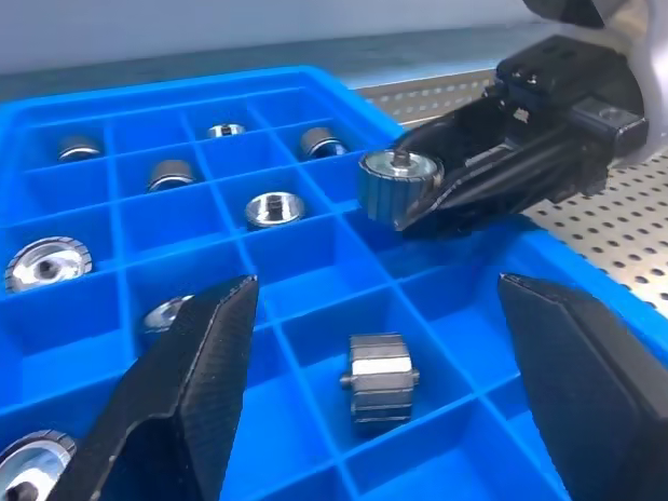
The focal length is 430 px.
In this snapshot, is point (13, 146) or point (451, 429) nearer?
point (451, 429)

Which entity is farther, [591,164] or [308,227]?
[308,227]

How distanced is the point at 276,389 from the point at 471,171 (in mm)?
117

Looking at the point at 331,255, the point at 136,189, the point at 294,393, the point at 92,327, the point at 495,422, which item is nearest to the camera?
the point at 495,422

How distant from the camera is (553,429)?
77 mm

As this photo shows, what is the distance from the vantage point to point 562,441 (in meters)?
0.074

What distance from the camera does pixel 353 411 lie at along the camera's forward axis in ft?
0.498

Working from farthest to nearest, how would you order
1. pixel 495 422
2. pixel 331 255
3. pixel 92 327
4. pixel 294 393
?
1. pixel 331 255
2. pixel 92 327
3. pixel 294 393
4. pixel 495 422

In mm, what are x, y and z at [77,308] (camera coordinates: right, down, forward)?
(-111, 25, 183)

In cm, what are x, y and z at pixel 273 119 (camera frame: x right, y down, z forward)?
(-4.7, -10.4, 33.6)

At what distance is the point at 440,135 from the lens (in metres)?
0.200

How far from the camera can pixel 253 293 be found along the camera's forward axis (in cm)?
10.0

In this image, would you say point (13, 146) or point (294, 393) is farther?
point (13, 146)

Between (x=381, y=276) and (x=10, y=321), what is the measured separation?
15.5 cm

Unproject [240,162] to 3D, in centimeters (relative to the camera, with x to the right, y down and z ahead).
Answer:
(-6.4, -6.0, 29.2)

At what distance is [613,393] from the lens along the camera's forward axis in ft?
0.208

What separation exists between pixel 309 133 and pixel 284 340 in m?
0.185

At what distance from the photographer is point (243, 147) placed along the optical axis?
290 mm

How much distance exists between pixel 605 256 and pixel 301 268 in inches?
7.38

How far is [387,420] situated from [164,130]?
0.262 metres

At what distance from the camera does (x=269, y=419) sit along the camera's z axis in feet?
0.539

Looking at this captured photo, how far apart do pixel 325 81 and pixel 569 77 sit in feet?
0.665

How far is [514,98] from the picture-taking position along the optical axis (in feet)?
0.615
